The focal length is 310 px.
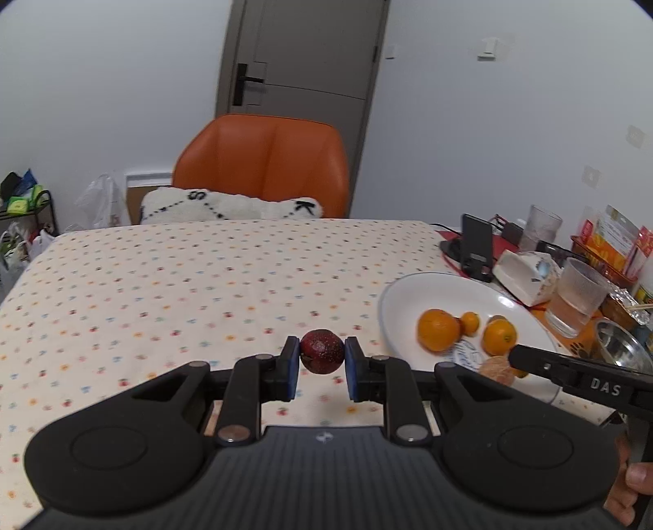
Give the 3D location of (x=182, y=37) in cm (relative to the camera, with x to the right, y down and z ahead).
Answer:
(-71.9, -119.5, 106.5)

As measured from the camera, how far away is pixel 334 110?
1575 millimetres

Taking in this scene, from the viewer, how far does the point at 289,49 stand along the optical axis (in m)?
1.293

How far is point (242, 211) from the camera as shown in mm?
704

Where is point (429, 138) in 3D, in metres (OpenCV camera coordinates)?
(0.472, -0.605, 1.221)

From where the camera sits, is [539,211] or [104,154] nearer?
[539,211]

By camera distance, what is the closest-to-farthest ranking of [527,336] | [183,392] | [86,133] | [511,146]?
[183,392]
[527,336]
[511,146]
[86,133]

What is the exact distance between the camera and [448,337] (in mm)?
264

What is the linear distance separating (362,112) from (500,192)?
1.063m

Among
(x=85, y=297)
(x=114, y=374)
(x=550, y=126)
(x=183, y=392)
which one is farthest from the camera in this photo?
(x=550, y=126)

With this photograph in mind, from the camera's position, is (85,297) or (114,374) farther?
(85,297)

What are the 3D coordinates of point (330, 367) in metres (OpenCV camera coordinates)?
(0.003, 0.047, 0.144)

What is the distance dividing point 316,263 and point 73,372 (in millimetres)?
315

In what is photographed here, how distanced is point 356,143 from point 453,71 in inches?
32.17

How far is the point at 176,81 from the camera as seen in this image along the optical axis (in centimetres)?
119.1

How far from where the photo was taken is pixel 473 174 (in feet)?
3.331

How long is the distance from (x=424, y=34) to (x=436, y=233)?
48.36 inches

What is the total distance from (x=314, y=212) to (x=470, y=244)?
1.219ft

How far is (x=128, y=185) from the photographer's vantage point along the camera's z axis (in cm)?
132.9

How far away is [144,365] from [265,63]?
63.25 inches

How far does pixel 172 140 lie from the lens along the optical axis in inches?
53.56

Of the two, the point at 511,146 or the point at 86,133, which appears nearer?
the point at 511,146

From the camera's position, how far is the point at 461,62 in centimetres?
93.9
